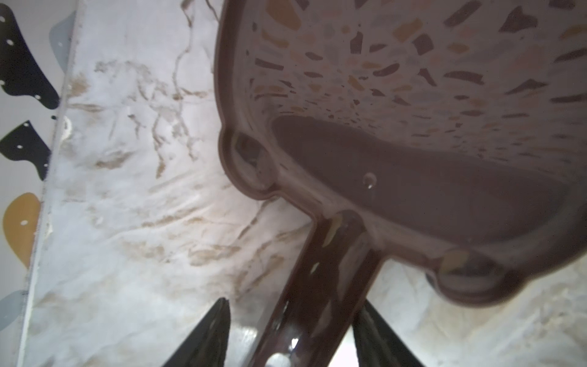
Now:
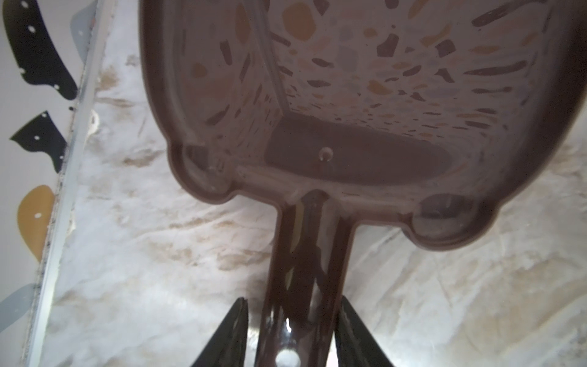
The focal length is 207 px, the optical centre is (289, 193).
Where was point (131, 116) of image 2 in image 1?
[102, 120]
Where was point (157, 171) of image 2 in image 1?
[128, 172]
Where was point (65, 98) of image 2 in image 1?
[47, 107]
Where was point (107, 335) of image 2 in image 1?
[87, 334]
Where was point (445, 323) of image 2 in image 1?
[411, 308]
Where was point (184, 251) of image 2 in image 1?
[156, 249]
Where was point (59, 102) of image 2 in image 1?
[41, 112]
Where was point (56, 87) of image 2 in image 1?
[37, 97]
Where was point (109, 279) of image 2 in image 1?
[86, 279]
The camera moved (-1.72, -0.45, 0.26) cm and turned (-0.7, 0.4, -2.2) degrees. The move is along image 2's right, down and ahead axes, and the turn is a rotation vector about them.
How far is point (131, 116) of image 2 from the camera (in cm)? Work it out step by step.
Same point in image 1: (102, 120)
Lens distortion: small
With the camera's turn undone = (102, 120) rotated by (0.7, -0.4, 2.2) degrees = (102, 109)
Disparity in x = 102 - 131 = -29 px
Pixels from centre = 102 - 289 = -187 px
Depth = (focal length · move right - pixels from centre · move ahead) / disparity = (207 · (-1.72) - (-187) · 0.26) / (-29) = (-356.04 - (-48.62)) / (-29) = -307.42 / (-29) = 10.6 cm
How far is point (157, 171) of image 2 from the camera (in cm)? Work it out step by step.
Same point in image 1: (128, 172)
Lens distortion: small
With the camera's turn undone = (128, 172) rotated by (0.7, -0.4, 2.2) degrees = (126, 163)
Disparity in x = 126 - 157 = -31 px
Pixels from centre = 126 - 289 = -163 px
Depth = (focal length · move right - pixels from centre · move ahead) / disparity = (207 · (-1.72) - (-163) · 0.26) / (-31) = (-356.04 - (-42.38)) / (-31) = -313.66 / (-31) = 10.1 cm
